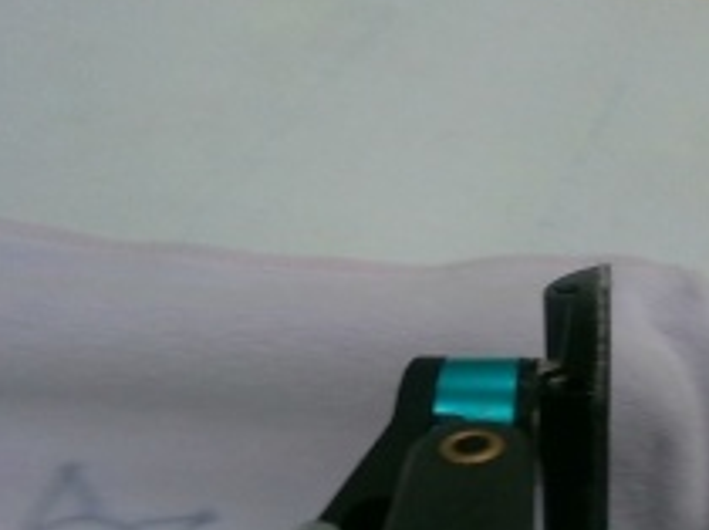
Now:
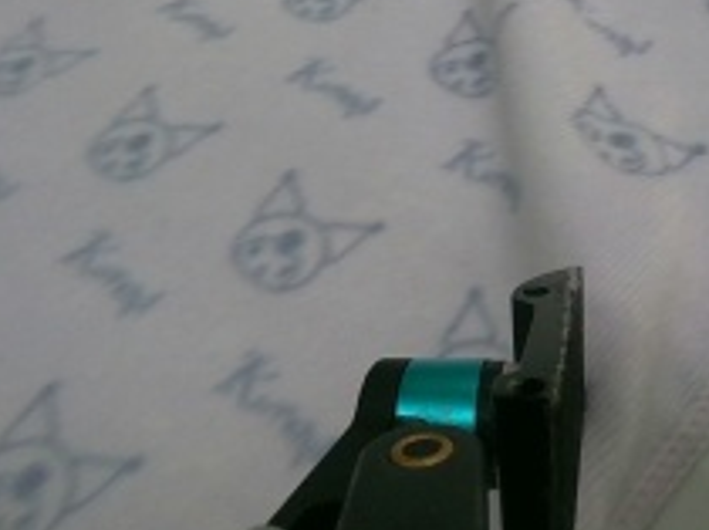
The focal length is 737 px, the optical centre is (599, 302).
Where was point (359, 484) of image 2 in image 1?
on the gripper
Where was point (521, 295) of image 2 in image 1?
on the gripper
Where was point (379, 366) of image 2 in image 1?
on the gripper
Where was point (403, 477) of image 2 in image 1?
on the gripper
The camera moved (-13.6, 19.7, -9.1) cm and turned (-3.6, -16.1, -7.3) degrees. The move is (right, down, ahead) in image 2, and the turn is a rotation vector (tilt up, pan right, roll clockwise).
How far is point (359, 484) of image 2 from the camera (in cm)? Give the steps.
Match in image 1: it moves with the camera, so can't triangulate
Estimated depth ≈ 6.4 cm
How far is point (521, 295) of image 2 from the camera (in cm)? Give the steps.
Match in image 1: it moves with the camera, so can't triangulate
Estimated depth ≈ 9.3 cm
